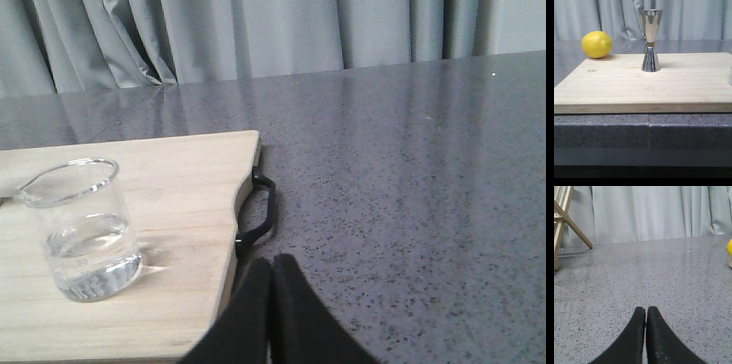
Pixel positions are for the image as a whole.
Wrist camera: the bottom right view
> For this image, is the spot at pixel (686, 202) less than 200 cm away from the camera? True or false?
True
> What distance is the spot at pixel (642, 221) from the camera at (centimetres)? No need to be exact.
The depth is 75 cm.
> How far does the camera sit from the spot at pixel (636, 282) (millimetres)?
Roughly 396 mm from the viewpoint.
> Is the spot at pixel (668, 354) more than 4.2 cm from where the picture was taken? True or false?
True
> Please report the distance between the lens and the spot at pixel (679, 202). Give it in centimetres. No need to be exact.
About 70 cm from the camera.
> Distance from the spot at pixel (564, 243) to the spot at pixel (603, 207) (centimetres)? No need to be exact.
Approximately 24 cm.
